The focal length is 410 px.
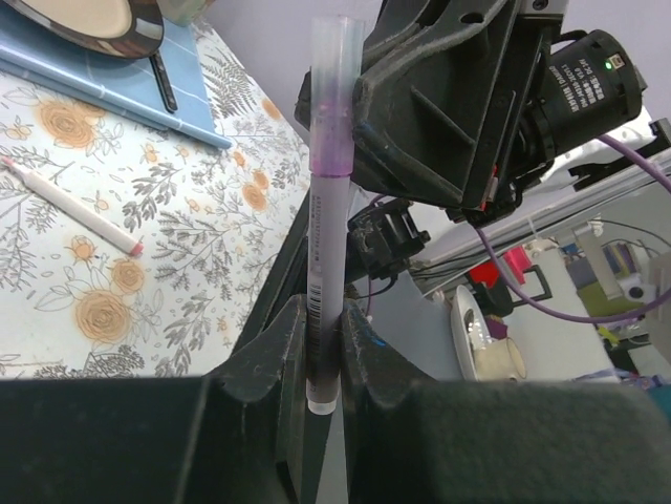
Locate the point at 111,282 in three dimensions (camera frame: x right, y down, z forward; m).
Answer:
(-0.167, 0.021, 0.316)

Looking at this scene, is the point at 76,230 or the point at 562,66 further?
the point at 76,230

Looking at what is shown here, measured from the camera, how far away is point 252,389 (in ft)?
0.226

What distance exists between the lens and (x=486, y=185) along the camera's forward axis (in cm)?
16.2

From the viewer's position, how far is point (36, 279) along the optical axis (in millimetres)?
273

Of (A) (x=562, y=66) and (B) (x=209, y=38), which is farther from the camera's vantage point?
(B) (x=209, y=38)

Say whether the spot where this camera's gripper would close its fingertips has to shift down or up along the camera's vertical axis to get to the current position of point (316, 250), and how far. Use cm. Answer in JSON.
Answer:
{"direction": "up", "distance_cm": 2.0}

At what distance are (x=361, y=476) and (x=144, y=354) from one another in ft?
0.937

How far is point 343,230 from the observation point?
11.9 centimetres

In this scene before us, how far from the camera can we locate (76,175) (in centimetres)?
33.0

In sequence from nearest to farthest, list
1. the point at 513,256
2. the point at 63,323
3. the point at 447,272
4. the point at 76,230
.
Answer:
1. the point at 63,323
2. the point at 76,230
3. the point at 447,272
4. the point at 513,256

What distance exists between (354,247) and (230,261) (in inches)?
6.12

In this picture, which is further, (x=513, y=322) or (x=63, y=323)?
(x=513, y=322)

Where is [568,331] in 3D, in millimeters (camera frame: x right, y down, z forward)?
(1518, 473, 2562)

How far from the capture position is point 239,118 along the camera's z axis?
0.574 metres

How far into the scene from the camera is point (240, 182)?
51.0 cm

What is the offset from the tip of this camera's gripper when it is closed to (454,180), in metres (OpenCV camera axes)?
(0.050, -0.047, 0.009)

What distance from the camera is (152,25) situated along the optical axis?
45.8 cm

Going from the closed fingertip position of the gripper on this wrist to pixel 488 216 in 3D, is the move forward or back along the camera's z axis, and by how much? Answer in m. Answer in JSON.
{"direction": "forward", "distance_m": 0.150}

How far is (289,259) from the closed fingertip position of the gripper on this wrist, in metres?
0.373

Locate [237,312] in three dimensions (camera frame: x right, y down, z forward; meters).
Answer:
(-0.089, 0.056, 0.408)

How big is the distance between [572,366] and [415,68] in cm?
277.3

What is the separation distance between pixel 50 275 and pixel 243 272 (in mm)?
190

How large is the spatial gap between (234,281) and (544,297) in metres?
1.979

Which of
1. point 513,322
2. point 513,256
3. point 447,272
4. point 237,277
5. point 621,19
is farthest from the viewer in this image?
point 513,322

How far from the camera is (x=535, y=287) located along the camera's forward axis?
206.5cm

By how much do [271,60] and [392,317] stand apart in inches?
18.69
